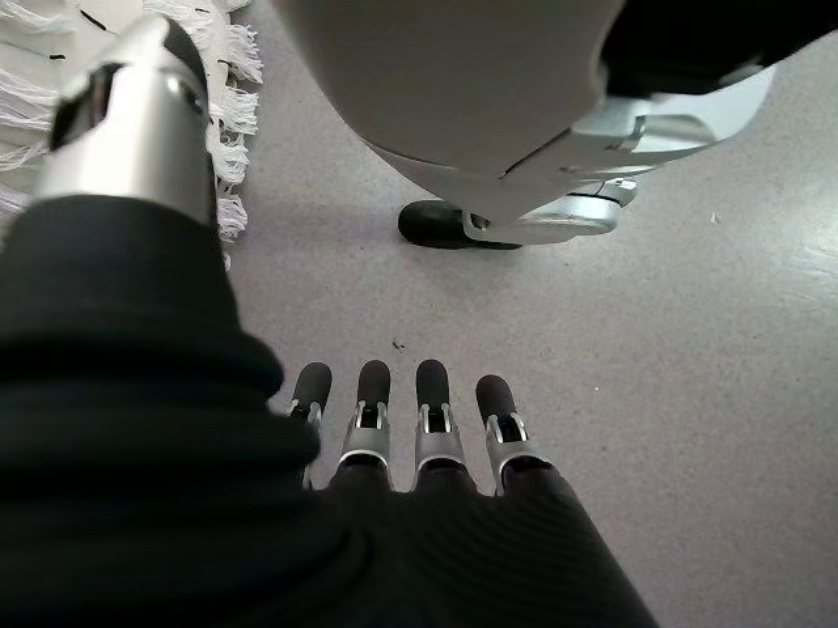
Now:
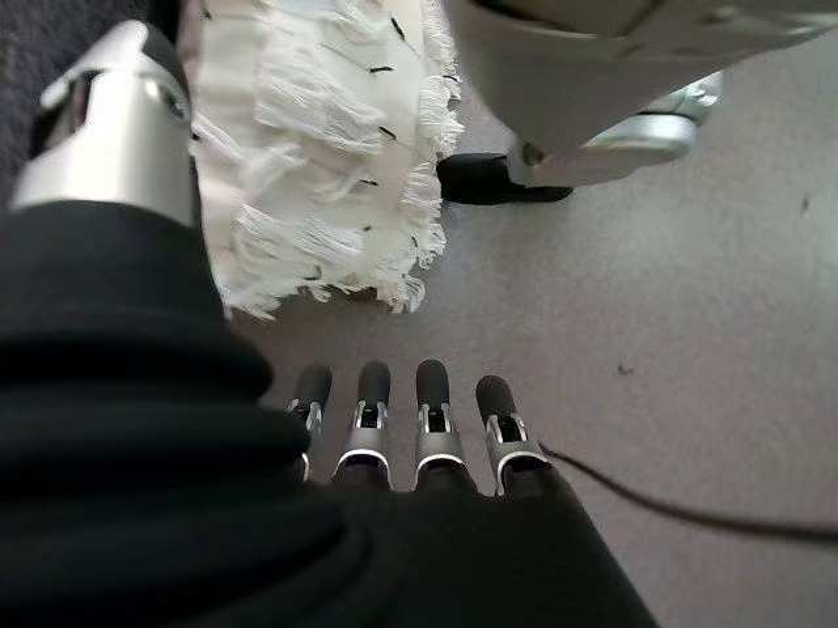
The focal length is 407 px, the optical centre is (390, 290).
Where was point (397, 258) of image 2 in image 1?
hidden
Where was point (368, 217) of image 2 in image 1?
hidden
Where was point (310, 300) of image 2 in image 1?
hidden
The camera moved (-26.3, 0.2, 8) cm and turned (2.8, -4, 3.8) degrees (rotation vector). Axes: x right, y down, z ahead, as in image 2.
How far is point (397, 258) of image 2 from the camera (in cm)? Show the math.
In image 1: hidden, so can't triangulate
Estimated depth ≈ 48.3 cm
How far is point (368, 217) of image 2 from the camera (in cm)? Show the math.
In image 1: hidden, so can't triangulate
Estimated depth ≈ 38.1 cm
